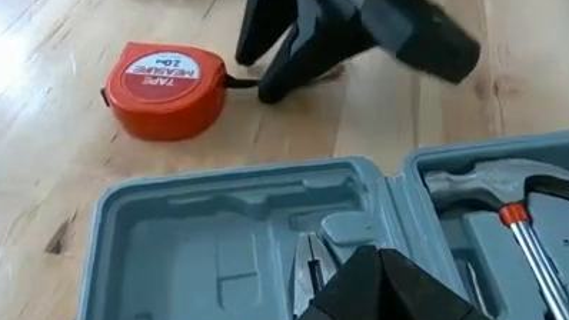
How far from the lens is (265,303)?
7.44 inches

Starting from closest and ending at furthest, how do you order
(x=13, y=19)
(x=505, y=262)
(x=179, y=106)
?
(x=505, y=262)
(x=179, y=106)
(x=13, y=19)

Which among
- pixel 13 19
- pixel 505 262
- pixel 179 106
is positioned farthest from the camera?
pixel 13 19

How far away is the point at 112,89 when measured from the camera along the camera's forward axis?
0.249 meters

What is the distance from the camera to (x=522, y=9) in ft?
1.076

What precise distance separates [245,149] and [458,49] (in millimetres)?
117

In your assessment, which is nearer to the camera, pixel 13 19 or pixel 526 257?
pixel 526 257

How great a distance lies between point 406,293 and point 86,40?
11.68 inches

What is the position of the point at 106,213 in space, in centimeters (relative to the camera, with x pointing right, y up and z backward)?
(-7.7, -2.4, -21.0)

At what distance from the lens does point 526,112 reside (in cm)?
26.0

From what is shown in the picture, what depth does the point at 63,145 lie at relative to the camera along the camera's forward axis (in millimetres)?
256

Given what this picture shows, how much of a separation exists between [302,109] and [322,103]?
0.042 feet

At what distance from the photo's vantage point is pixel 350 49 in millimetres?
238

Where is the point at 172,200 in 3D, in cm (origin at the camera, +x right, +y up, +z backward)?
(-5.1, -1.9, -21.7)

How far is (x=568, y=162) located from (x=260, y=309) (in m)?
0.172

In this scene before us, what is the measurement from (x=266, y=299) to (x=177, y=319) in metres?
0.036

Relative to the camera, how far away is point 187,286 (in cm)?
19.7

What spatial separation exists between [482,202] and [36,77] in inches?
10.35

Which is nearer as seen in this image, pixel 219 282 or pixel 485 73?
pixel 219 282

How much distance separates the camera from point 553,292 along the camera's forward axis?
175mm

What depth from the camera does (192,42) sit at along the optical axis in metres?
0.311

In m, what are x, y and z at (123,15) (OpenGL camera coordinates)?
(-0.109, 0.099, -0.334)
